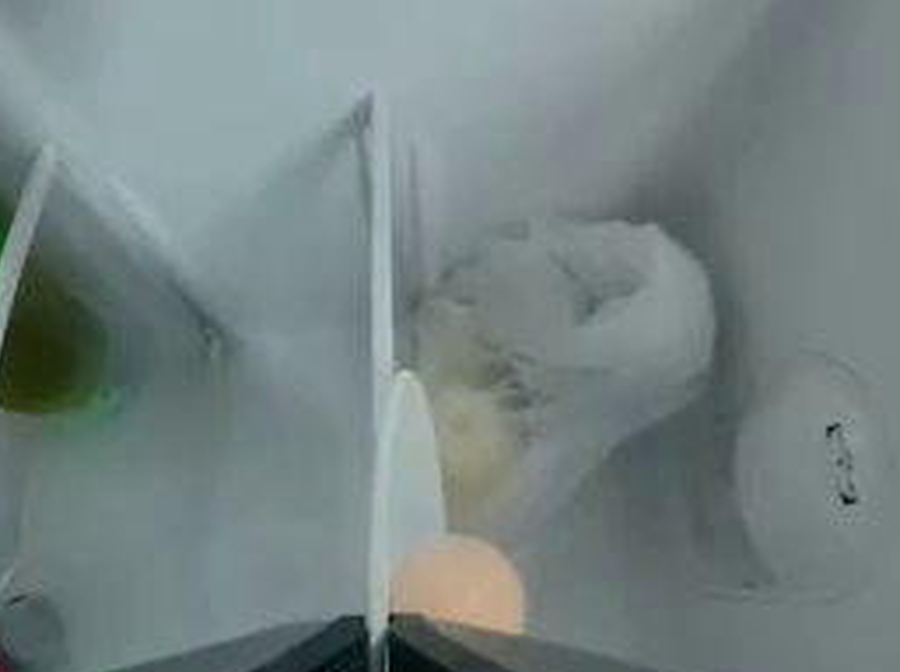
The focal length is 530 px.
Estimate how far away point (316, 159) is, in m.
0.306
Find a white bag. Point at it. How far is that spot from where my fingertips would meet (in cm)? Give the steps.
Where the fingertips would meet: pixel (349, 628), depth ≈ 10.7 cm
White bag: pixel (569, 337), depth ≈ 31.0 cm
Ahead = object depth − fingertip depth = 31.0 − 10.7 = 20.3 cm
Right of the fingertips ≈ 12.0 cm
Down from the fingertips ≈ -7.8 cm
Straight-line distance = √(ahead² + right² + down²) = √(20.3² + 12.0² + (-7.8)²) = 24.8 cm
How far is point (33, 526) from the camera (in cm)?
46.0
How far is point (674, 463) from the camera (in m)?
0.356
